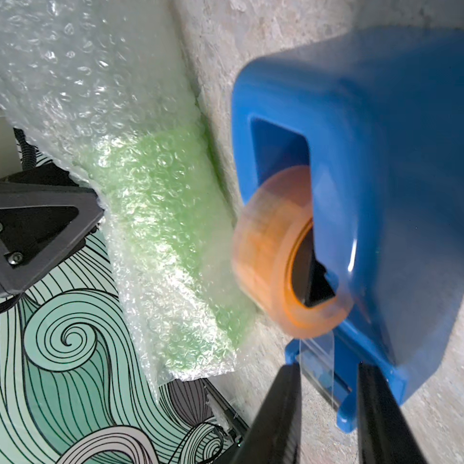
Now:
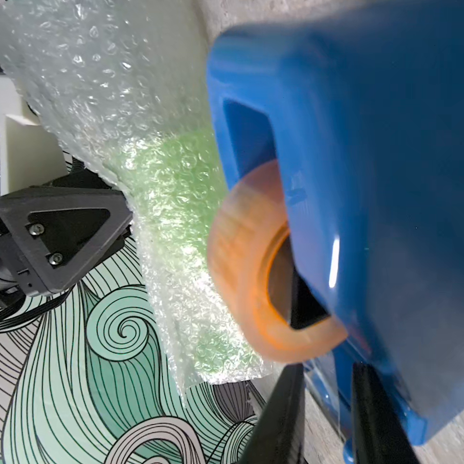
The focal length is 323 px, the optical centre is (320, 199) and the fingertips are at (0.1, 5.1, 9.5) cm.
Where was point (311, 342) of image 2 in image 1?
[321, 318]
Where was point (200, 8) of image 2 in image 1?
[177, 10]
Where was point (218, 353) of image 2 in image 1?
[191, 349]
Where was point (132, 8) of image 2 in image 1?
[110, 7]
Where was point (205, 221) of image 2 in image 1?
[180, 219]
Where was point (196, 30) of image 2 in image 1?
[172, 31]
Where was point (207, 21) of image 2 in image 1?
[185, 24]
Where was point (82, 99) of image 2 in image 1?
[54, 96]
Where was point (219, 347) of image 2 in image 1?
[191, 344]
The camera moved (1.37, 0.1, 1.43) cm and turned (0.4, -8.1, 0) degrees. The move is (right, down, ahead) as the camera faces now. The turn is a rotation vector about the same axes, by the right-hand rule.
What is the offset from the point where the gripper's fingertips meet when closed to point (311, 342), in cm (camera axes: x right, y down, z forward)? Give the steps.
Same point in image 1: (321, 318)
Lens distortion: small
With the camera's turn undone = (321, 318) rotated by (-0.4, 8.1, 0) degrees = (367, 322)
Shift in x = 367 - 311 = 56 px
Pixels from centre = 367 - 320 = 47 px
Depth = (focal length · move right - pixels from centre · move ahead) / shift = (323 · 1.37 - 47 · 1.43) / 56 = (442.51 - 67.21) / 56 = 375.3 / 56 = 6.7 cm
Right of the camera ≈ -0.2 cm
Down from the camera ≈ 2.8 cm
From the fingertips = (right, down, depth) - fingertips = (-0.2, 2.8, 6.7) - (0.1, 5.1, 9.5) = (-0.3, -2.3, -2.8) cm
If I closed now, would that point be between the fingertips? no
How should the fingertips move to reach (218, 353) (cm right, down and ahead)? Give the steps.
Same point in image 1: (191, 349)
Lens distortion: small
With the camera's turn undone = (191, 349) rotated by (-0.4, 8.1, 0) degrees = (241, 345)
Shift in x = 241 - 218 = 23 px
Pixels from centre = 241 - 320 = -79 px
Depth = (focal length · move right - pixels from centre · move ahead) / shift = (323 · 1.37 - (-79) · 1.43) / 23 = (442.51 - (-112.97)) / 23 = 555.48 / 23 = 24.2 cm
Right of the camera ≈ -7.7 cm
Down from the camera ≈ 10.7 cm
From the fingertips = (right, down, depth) - fingertips = (-7.7, 10.7, 24.2) - (0.1, 5.1, 9.5) = (-7.8, 5.6, 14.7) cm
If I closed now, would that point be between the fingertips? no
